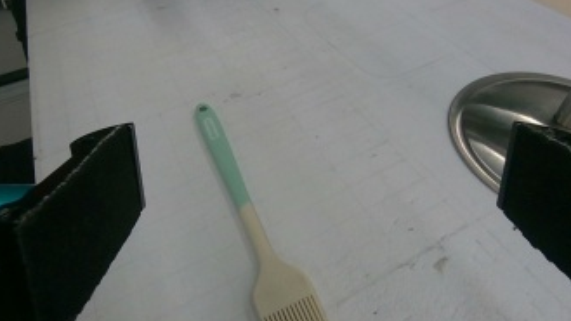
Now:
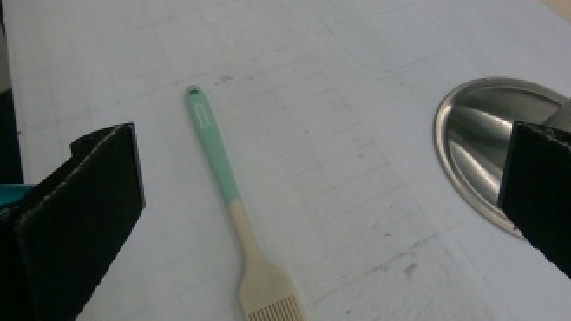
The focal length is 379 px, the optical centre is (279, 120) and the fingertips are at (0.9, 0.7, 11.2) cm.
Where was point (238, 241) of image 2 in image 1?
[251, 245]
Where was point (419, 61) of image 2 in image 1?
[425, 65]
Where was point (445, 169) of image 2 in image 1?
[466, 161]
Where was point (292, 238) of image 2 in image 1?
[308, 238]
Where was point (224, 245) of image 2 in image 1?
[236, 249]
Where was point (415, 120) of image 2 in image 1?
[428, 117]
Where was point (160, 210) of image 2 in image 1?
[171, 220]
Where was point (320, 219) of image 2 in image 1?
[336, 218]
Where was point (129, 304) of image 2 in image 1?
[139, 314]
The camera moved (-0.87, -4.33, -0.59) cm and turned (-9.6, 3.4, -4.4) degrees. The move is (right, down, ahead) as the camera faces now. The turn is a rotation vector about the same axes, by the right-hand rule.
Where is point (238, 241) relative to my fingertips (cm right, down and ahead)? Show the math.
In image 1: (251, 245)
Lens distortion: small
Corrected for the turn = (251, 245) rotated by (9.6, -3.4, 4.4) degrees = (223, 175)
Disparity in y = 175 - 241 = -66 px
Pixels from centre = 175 - 120 = 55 px
Depth = (focal length * move down - pixels from centre * move ahead) / disparity = (379 * (-4.33) - 55 * (-0.59)) / (-66) = (-1641.07 - (-32.45)) / (-66) = -1608.62 / (-66) = 24.4 cm
Right of the camera = (x - centre x) * depth / focal length = (238 - 279) * 24.4 / 379 = -2.6 cm
Down from the camera = (y - centre y) * depth / focal length = (241 - 120) * 24.4 / 379 = 7.8 cm
From the fingertips = (right, down, depth) - fingertips = (-2.6, 7.8, 24.4) - (0.9, 0.7, 11.2) = (-3.5, 7.1, 13.2) cm
Between the fingers? no
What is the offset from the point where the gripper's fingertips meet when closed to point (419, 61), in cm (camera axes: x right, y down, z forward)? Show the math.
In image 1: (425, 65)
Lens distortion: small
Corrected for the turn = (425, 65) rotated by (9.6, -3.4, 4.4) degrees = (411, 11)
Disparity in y = 11 - 61 = -50 px
Pixels from centre = 11 - 120 = -109 px
Depth = (focal length * move down - pixels from centre * move ahead) / disparity = (379 * (-4.33) - (-109) * (-0.59)) / (-50) = (-1641.07 - 64.31) / (-50) = -1705.38 / (-50) = 34.1 cm
Right of the camera = (x - centre x) * depth / focal length = (419 - 279) * 34.1 / 379 = 12.6 cm
Down from the camera = (y - centre y) * depth / focal length = (61 - 120) * 34.1 / 379 = -5.3 cm
From the fingertips = (right, down, depth) - fingertips = (12.6, -5.3, 34.1) - (0.9, 0.7, 11.2) = (11.7, -6.0, 22.9) cm
Between the fingers? no
